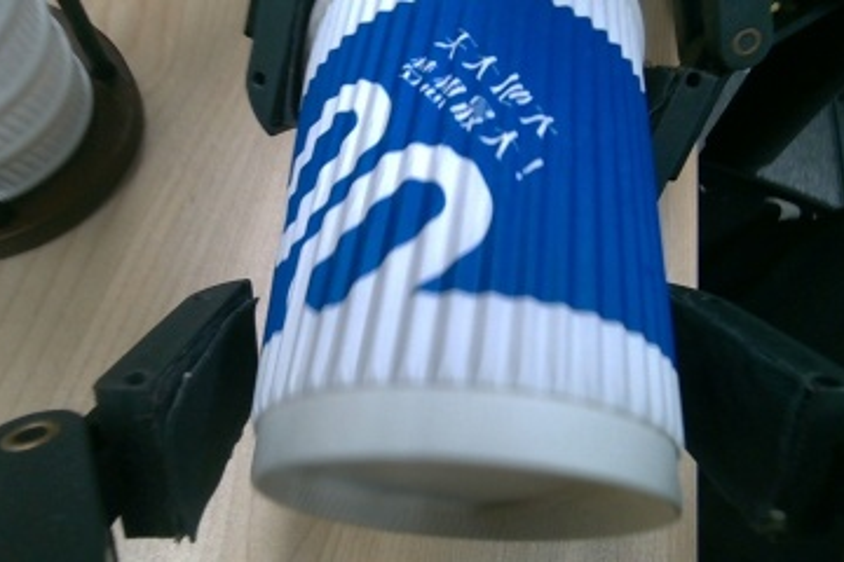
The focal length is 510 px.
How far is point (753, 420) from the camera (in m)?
0.07
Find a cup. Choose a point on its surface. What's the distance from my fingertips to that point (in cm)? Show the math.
Where the fingertips would meet: pixel (440, 309), depth ≈ 11.2 cm
Cup: pixel (460, 235), depth ≈ 5.3 cm
Forward = object depth − fingertip depth = 5.3 − 11.2 = -5.9 cm
Right of the fingertips ≈ -0.4 cm
Down from the fingertips ≈ -1.1 cm
Straight-line distance = √(forward² + right² + down²) = √((-5.9)² + (-0.4)² + (-1.1)²) = 6.0 cm
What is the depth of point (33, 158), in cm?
15.5
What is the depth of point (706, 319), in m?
0.07
